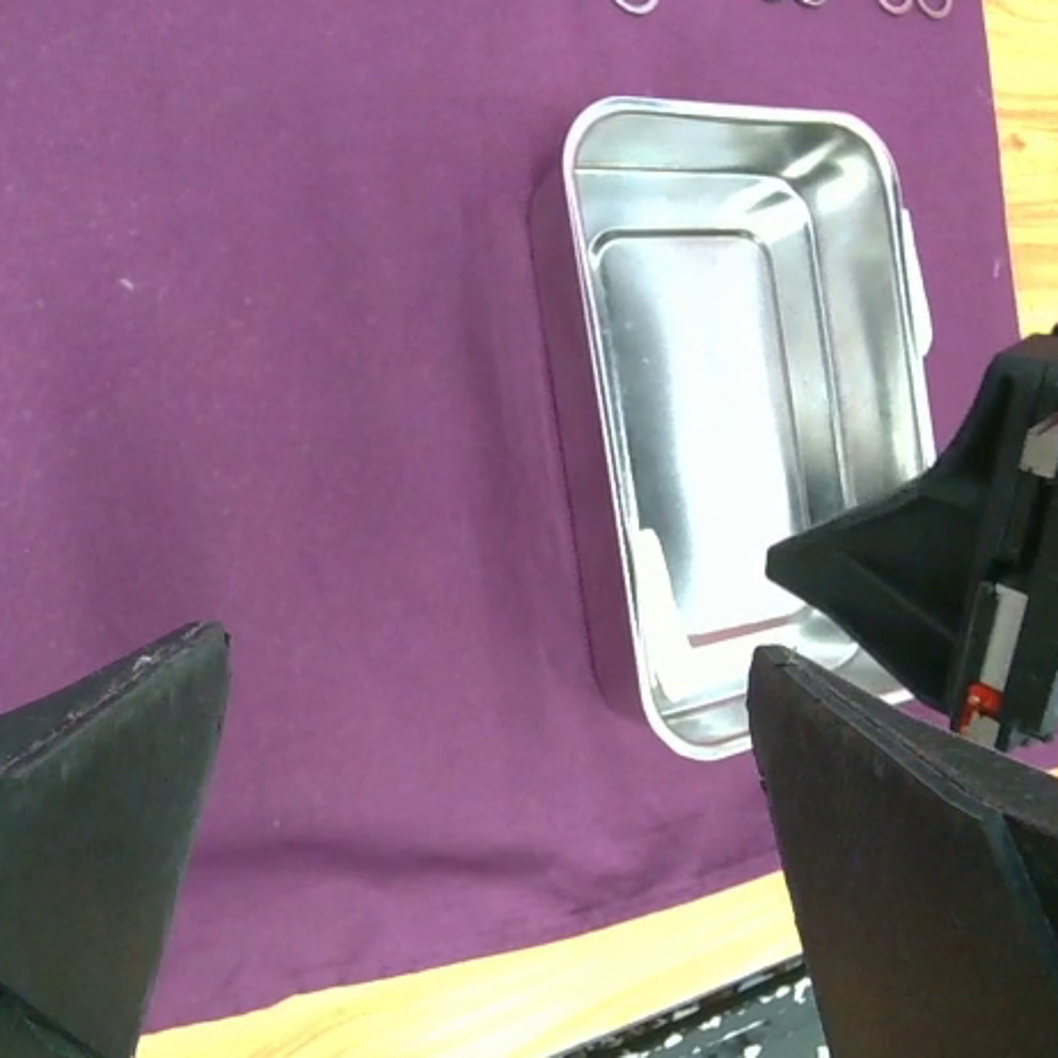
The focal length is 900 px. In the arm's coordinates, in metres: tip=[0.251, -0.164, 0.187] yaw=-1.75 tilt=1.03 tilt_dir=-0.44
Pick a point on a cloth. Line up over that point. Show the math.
Cloth: at (145, 312)
Spot straight below the gripper: (293, 640)
Error right in the image ≈ -0.054 m
Error up in the image ≈ 0.105 m
Image right, in the arm's axes = (cos(yaw), sin(yaw)) = (cos(-1.75), sin(-1.75)) = (-0.178, -0.984)
Image up, in the arm's axes = (-sin(yaw), cos(yaw)) = (0.984, -0.178)
Move = error right · image right + error up · image up = -0.054 · (-0.178, -0.984) + 0.105 · (0.984, -0.178) = (0.113, 0.034) m
Target = tip + move = (0.251, -0.164) + (0.113, 0.034) = (0.364, -0.130) m
Distance to move = √(0.113² + 0.034²) = 0.118 m
Lined up before moving (within 0.02 m)? 0.118 ≥ 0.02, so no
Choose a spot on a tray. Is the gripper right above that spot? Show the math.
Tray: at (736, 305)
Spot straight below the gripper: (293, 640)
Error right in the image ≈ 0.184 m
Error up in the image ≈ 0.148 m
Image right, in the arm's axes = (cos(yaw), sin(yaw)) = (cos(-1.75), sin(-1.75)) = (-0.178, -0.984)
Image up, in the arm's axes = (-sin(yaw), cos(yaw)) = (0.984, -0.178)
Move = error right · image right + error up · image up = 0.184 · (-0.178, -0.984) + 0.148 · (0.984, -0.178) = (0.113, -0.207) m
Target = tip + move = (0.251, -0.164) + (0.113, -0.207) = (0.364, -0.371) m
Distance to move = √(0.113² + (-0.207)²) = 0.236 m
Lined up (within 0.02 m)? 0.236 ≥ 0.02, so no
